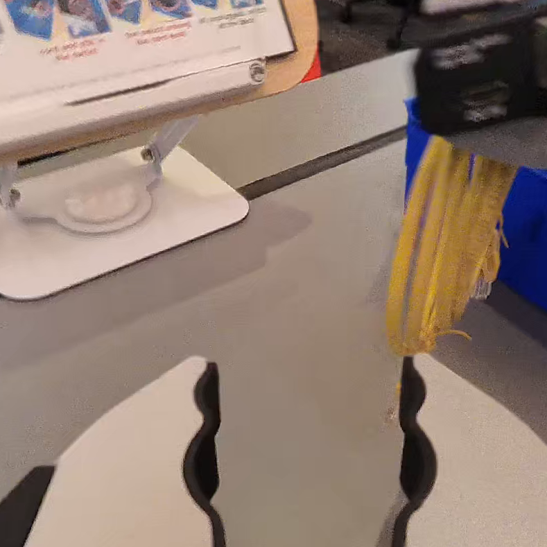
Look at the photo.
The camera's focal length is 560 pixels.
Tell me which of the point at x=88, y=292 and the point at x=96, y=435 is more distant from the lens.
point at x=88, y=292

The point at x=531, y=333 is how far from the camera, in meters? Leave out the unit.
0.414

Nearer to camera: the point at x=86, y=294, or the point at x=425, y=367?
point at x=425, y=367

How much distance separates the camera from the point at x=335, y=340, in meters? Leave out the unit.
0.411

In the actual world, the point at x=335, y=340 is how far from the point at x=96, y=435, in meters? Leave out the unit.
0.324

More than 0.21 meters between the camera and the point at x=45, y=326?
Yes

